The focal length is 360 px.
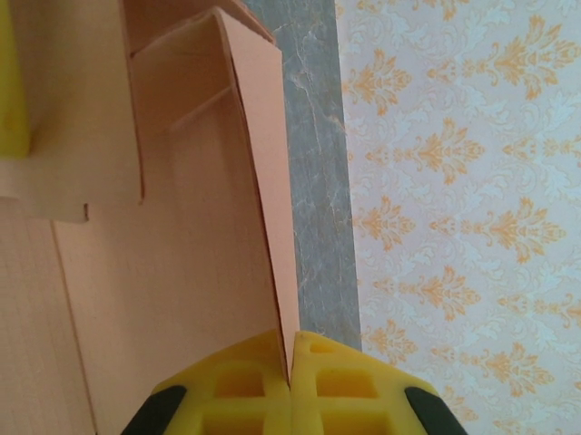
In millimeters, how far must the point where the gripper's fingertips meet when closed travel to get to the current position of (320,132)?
252

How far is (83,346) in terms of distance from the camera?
13.6cm

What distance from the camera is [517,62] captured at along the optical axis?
281 mm

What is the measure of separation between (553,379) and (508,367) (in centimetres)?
3.6

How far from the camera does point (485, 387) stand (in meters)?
0.366

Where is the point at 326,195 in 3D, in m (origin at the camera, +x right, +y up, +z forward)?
(0.030, 0.018, 0.335)

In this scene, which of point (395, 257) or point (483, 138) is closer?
point (483, 138)

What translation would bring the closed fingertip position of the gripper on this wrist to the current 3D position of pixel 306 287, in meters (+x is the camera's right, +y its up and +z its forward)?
(0.010, -0.029, 0.216)

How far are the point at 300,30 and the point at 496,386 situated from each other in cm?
39.0

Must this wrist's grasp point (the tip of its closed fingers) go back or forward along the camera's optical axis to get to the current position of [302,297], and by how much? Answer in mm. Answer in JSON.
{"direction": "forward", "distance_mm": 212}

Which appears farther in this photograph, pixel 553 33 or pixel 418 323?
pixel 418 323

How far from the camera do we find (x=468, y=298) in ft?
1.153

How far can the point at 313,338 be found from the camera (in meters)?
0.084

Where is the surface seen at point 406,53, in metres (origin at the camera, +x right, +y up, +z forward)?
(0.102, 0.147, 0.321)

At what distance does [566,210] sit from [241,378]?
1.060ft

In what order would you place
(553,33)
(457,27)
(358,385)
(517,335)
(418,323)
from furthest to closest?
(418,323)
(517,335)
(457,27)
(553,33)
(358,385)

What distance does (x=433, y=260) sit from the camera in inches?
14.17

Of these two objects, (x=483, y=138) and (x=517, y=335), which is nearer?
(x=483, y=138)

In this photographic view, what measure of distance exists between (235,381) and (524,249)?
0.325 meters

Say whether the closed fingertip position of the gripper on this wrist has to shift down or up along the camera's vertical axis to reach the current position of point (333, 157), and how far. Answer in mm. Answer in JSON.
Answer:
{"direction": "up", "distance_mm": 91}

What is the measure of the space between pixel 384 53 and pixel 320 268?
21.0cm

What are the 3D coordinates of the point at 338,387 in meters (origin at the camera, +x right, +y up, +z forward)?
(0.009, -0.035, 0.072)

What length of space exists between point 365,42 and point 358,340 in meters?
0.324

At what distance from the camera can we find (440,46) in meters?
0.306

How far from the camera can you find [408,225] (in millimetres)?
363

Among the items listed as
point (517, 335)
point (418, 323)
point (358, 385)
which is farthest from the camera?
point (418, 323)

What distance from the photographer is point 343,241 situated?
37.1 cm
